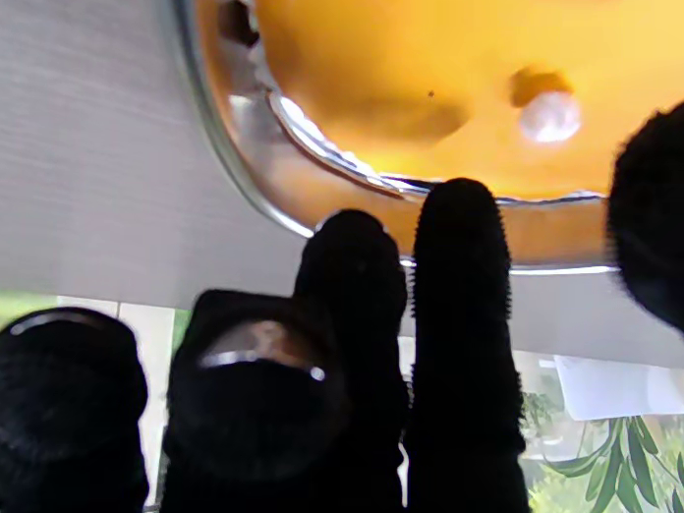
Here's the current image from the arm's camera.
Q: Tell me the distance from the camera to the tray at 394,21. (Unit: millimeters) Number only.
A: 83
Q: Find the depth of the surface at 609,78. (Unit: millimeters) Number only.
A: 99
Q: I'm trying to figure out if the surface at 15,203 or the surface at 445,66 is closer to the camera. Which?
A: surface at 445,66
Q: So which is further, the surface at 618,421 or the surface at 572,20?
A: surface at 618,421
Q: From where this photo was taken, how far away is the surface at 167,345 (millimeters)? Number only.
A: 392
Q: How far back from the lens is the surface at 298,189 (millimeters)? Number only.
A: 111
